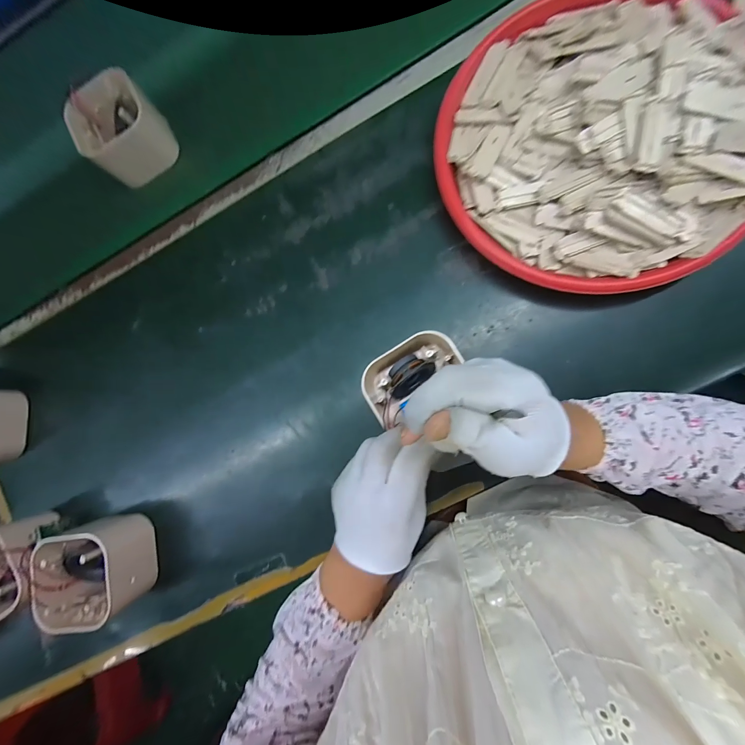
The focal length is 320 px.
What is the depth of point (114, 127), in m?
0.359
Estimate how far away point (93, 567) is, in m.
0.311
